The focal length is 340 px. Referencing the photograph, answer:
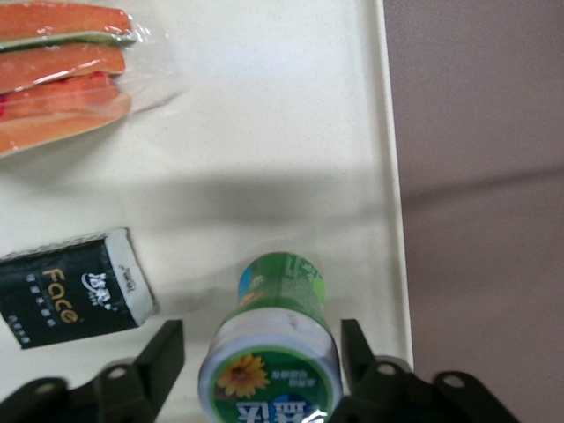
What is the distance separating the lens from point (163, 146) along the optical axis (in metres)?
0.186

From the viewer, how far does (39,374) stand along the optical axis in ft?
0.748

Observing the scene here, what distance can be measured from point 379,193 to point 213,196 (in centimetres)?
9.2

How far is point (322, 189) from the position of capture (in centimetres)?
18.8

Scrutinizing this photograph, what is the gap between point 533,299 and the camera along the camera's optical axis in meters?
0.203

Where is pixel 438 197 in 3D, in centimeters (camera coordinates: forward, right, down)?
(18.9, 8.5, -0.8)

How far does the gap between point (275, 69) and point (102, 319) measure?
0.530 ft

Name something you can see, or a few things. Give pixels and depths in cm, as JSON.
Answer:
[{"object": "cream tray", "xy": [265, 132], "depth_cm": 18.2}, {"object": "green gum", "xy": [274, 349], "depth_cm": 11.9}]

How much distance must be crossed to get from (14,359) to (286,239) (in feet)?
0.665

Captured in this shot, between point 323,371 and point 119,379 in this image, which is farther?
point 323,371

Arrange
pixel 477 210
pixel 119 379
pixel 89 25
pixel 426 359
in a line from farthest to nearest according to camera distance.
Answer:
pixel 426 359, pixel 477 210, pixel 89 25, pixel 119 379

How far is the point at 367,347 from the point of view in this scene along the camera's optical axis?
0.386ft

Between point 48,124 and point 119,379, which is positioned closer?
point 119,379

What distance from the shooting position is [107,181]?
191 millimetres

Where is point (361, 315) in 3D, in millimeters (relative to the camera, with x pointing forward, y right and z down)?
(206, 46, 63)

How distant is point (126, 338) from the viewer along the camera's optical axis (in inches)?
8.56

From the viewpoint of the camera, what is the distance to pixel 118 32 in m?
0.161

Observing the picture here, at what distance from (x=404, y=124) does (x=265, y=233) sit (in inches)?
3.81
